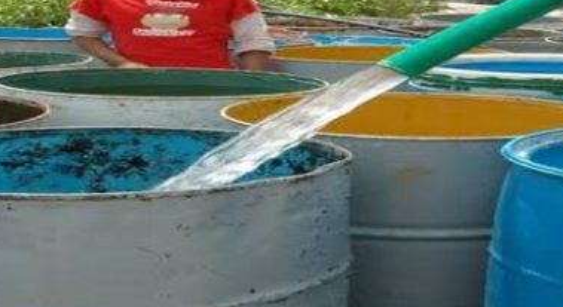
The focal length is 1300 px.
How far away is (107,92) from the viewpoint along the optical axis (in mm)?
4326

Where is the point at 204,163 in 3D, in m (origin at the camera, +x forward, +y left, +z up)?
(2.88, 0.17, -0.02)

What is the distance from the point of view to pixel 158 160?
309 cm

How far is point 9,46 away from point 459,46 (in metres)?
3.18

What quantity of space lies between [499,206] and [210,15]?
2594 mm

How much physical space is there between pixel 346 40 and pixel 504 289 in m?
3.76

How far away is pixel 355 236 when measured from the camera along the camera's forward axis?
2966 millimetres

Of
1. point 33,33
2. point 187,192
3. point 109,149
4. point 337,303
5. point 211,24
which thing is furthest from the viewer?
point 33,33

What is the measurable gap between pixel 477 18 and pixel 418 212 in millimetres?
459

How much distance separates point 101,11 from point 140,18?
18 cm

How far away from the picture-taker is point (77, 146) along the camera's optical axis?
3.09 m

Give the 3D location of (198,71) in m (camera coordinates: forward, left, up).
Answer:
(4.25, 0.27, 0.27)

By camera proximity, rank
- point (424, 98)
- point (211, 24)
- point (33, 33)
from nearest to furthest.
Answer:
point (424, 98), point (211, 24), point (33, 33)

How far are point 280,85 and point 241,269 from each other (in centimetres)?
174

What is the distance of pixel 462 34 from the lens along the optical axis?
9.39 feet

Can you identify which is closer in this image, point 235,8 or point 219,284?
point 219,284

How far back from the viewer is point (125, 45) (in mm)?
4961

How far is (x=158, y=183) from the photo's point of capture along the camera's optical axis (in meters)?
3.12

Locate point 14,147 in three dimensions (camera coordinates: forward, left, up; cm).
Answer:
(305, 62, 1)

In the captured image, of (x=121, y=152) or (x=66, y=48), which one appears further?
(x=66, y=48)

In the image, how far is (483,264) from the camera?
3012 mm

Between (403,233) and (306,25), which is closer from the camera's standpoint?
(403,233)

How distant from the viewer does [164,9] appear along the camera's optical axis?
4.93m
